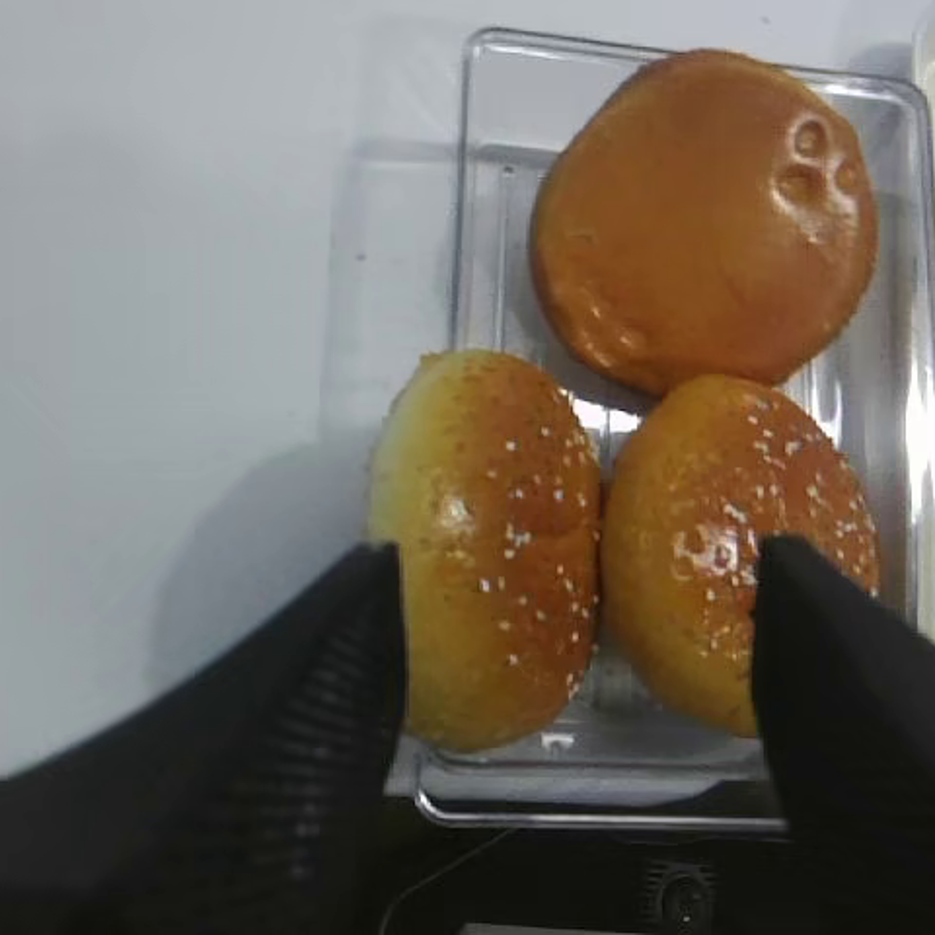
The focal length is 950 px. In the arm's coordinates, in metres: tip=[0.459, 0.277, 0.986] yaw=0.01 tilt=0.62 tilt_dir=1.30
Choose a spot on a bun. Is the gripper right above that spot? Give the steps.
Bun: pixel (484, 487)
Spot straight below the gripper: (502, 639)
Gap right in the picture ≈ -0.005 m
Gap up in the picture ≈ 0.031 m
Picture right, in the arm's axes = (cos(yaw), sin(yaw)) = (cos(0.01), sin(0.01)) = (1.000, 0.010)
Picture up, in the arm's axes = (-sin(yaw), cos(yaw)) = (-0.010, 1.000)
Move = gap right · picture right + gap up · picture up = -0.005 · (1.000, 0.010) + 0.031 · (-0.010, 1.000) = (-0.005, 0.031) m
Target = tip + move = (0.459, 0.277) + (-0.005, 0.031) = (0.454, 0.308) m
Distance to move = √((-0.005)² + 0.031²) = 0.031 m
Lined up (within 0.02 m)? 0.031 ≥ 0.02, so no
